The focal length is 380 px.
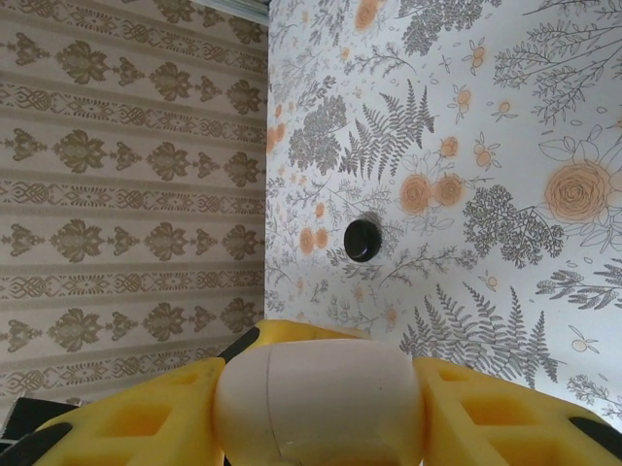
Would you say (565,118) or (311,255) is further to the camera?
(311,255)

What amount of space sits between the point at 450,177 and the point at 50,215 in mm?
579

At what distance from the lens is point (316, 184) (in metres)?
0.54

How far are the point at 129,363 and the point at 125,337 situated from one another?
0.150 feet

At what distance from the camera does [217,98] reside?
714mm

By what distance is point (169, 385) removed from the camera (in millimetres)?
77

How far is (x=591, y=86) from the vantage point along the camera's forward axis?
0.821 ft

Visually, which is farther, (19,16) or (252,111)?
(252,111)

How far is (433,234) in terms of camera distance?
360 mm

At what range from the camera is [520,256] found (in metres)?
0.29

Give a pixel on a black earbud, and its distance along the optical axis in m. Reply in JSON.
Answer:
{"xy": [362, 239], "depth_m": 0.421}

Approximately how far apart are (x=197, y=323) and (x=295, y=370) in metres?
0.67

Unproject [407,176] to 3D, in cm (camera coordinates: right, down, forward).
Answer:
(9.7, -5.8, 39.1)

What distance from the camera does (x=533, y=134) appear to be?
282 millimetres

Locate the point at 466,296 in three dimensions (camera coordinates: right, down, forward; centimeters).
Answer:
(13.3, 5.6, 33.0)

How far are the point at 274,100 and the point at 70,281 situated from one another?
17.53 inches

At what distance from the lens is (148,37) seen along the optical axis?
2.132 feet

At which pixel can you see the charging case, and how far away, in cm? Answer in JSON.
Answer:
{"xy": [316, 397], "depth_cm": 7.3}

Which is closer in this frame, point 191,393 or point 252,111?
point 191,393
